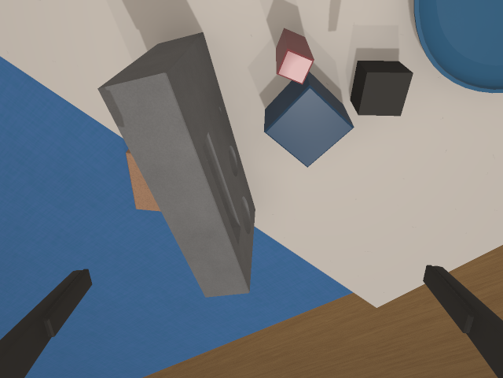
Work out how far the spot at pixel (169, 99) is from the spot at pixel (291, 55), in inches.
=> 2.5
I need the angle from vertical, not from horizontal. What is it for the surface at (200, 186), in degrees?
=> 90
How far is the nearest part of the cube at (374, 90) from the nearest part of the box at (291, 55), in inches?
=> 1.5
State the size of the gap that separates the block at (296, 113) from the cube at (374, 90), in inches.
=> 0.2
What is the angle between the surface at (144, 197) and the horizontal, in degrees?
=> 0
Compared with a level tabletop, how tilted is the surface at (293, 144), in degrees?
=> 0
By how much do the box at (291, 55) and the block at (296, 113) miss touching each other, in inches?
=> 0.3
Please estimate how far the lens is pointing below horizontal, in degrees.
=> 54
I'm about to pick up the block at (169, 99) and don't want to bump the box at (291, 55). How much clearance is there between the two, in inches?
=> 1.7
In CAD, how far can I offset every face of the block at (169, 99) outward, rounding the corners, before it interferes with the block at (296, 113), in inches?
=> 1.1
